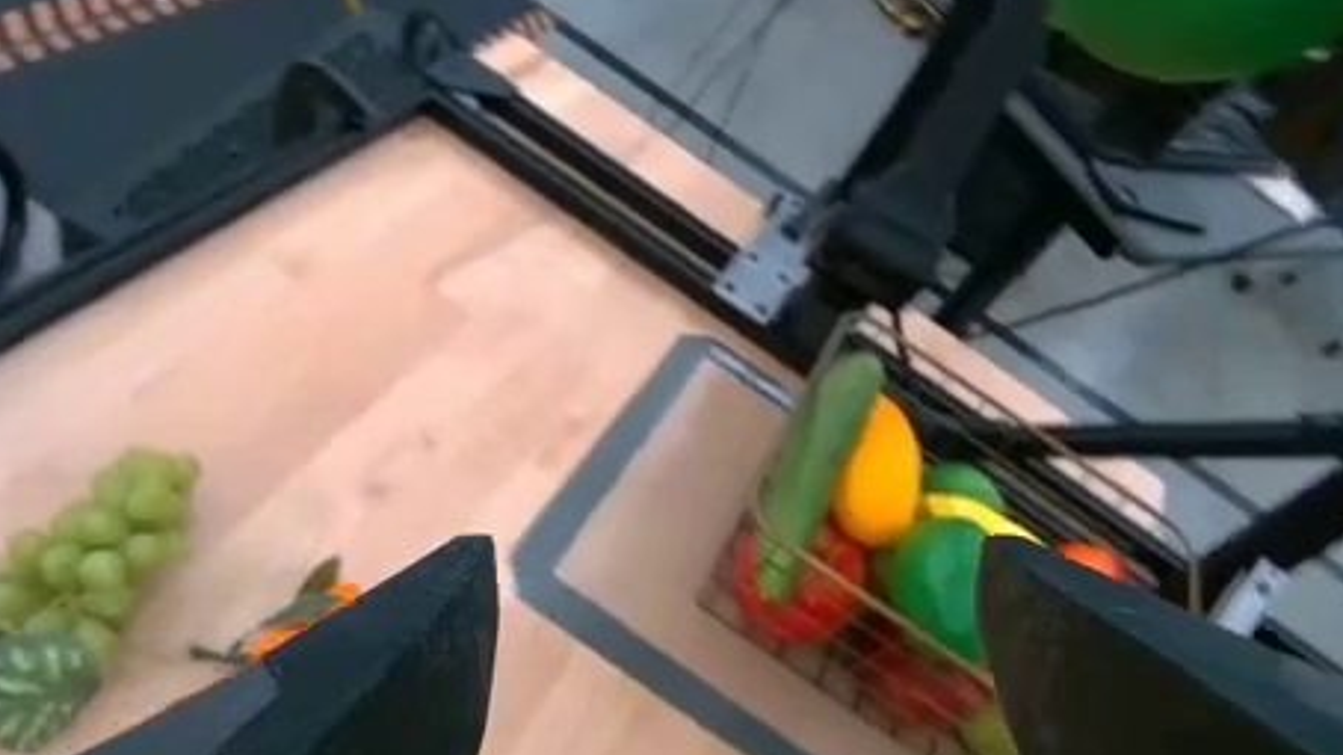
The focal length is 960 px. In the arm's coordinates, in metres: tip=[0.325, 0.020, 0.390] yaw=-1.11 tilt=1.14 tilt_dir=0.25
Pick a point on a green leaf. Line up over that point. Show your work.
Green leaf: pixel (36, 667)
Spot straight below the gripper: below the picture
Offset right in the picture ~ -0.128 m
Offset up in the picture ~ 0.131 m
Picture right, in the arm's axes = (cos(yaw), sin(yaw)) = (cos(-1.11), sin(-1.11)) = (0.445, -0.896)
Picture up, in the arm's axes = (-sin(yaw), cos(yaw)) = (0.896, 0.445)
Move = offset right * picture right + offset up * picture up = -0.128 * (0.445, -0.896) + 0.131 * (0.896, 0.445) = (0.060, 0.173) m
Target = tip + move = (0.325, 0.020) + (0.060, 0.173) = (0.385, 0.193) m
Length of the move = sqrt(0.060**2 + 0.173**2) = 0.183 m
Lined up before moving (within 0.02 m)? 0.183 >= 0.02, so no
